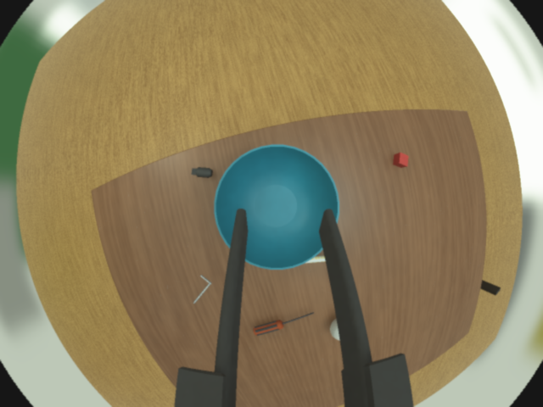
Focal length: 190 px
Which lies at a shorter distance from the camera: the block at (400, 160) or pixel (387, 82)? The block at (400, 160)
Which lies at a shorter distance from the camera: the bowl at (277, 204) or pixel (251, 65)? The bowl at (277, 204)
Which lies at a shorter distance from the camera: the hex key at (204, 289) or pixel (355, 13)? The hex key at (204, 289)
